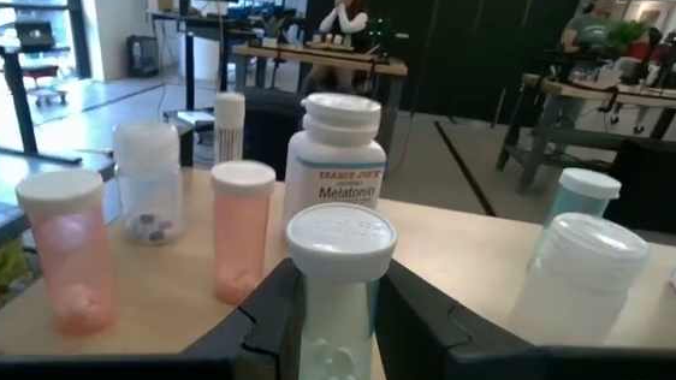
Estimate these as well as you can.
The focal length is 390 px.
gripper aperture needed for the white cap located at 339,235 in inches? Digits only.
1.0
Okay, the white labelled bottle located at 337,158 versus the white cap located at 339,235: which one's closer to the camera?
white cap
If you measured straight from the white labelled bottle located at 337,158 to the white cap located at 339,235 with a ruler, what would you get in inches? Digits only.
4.2
